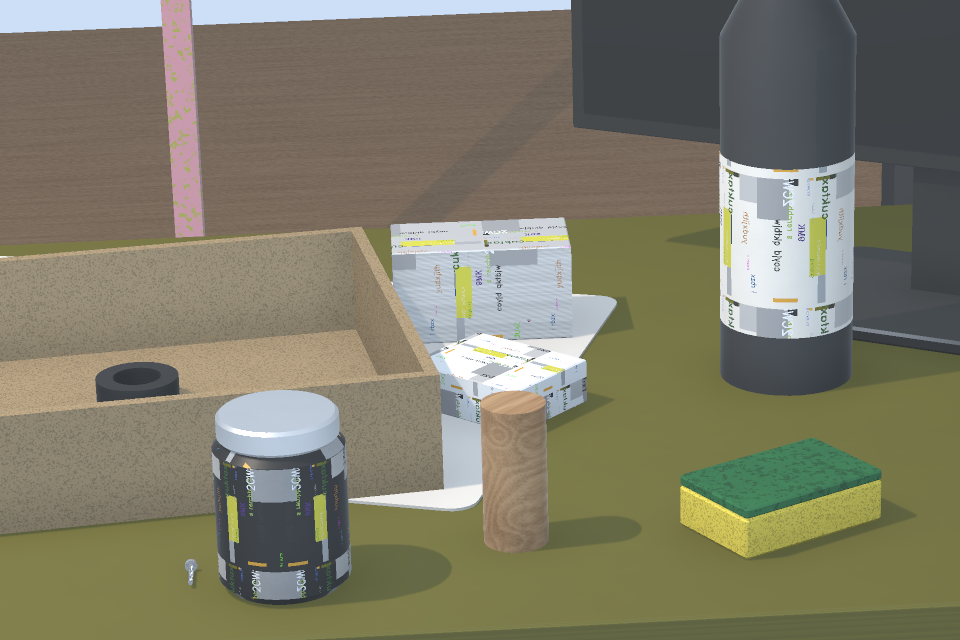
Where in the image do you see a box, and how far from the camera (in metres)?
[485, 278], 2.137 metres

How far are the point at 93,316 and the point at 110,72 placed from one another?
4.097 m

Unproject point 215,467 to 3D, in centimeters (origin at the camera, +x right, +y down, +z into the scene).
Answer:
(-14.9, 8.3, 174.9)

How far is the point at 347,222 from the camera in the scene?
17.126 feet

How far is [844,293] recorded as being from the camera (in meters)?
2.040

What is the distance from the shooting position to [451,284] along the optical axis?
84.16 inches

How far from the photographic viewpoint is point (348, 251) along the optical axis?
2155mm

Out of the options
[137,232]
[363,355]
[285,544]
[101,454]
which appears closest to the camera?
[285,544]

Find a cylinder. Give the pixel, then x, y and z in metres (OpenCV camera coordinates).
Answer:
(514, 471), at (0.020, 0.088, 1.801)

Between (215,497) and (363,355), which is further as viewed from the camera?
(363,355)

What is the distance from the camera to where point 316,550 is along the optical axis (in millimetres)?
1748

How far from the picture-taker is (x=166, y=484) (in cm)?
187.1

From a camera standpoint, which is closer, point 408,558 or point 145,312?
point 408,558

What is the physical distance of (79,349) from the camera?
214.0 centimetres

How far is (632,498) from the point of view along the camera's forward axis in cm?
189.0

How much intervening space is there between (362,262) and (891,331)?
1.194ft

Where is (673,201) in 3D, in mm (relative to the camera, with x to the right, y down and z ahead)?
(328, -201, 5280)

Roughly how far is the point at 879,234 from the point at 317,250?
463mm

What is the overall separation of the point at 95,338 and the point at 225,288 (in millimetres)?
95
